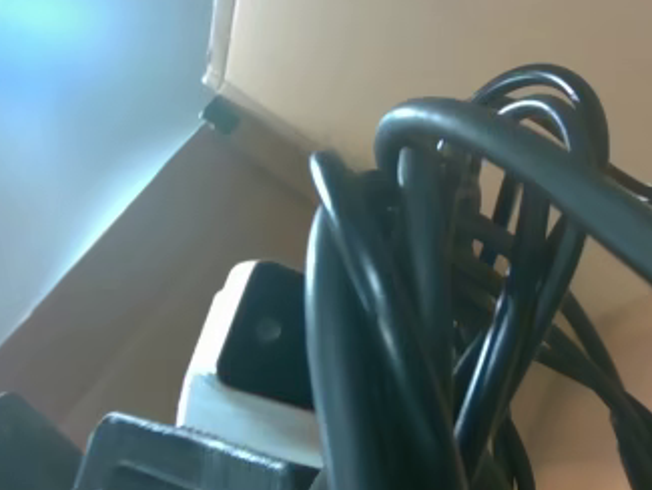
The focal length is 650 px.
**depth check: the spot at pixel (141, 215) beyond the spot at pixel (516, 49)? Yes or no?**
yes

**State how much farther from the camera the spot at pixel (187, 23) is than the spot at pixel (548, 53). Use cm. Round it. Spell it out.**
one hundred forty-one centimetres

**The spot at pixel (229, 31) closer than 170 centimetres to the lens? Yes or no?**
yes

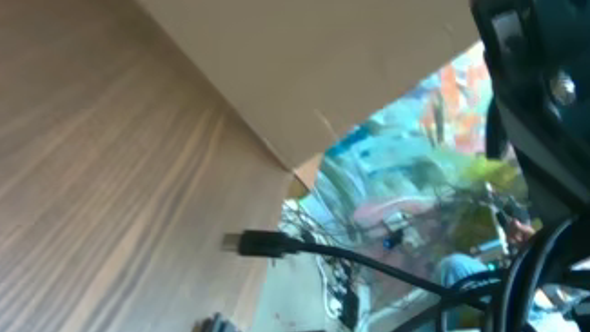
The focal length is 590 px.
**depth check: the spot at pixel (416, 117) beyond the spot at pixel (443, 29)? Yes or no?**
yes

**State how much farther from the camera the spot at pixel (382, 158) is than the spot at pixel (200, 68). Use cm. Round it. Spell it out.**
one hundred seventy-seven centimetres

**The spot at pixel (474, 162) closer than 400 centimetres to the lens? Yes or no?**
yes

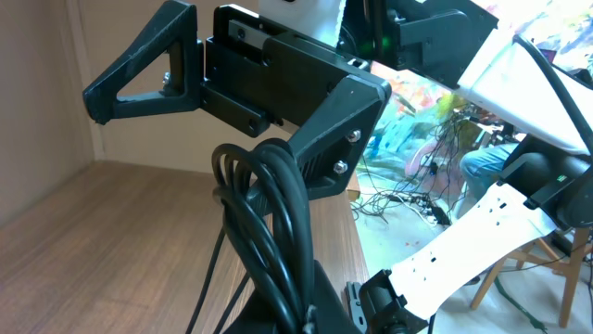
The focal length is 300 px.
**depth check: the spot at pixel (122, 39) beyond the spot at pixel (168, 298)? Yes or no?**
yes

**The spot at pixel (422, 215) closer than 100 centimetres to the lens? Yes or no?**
no

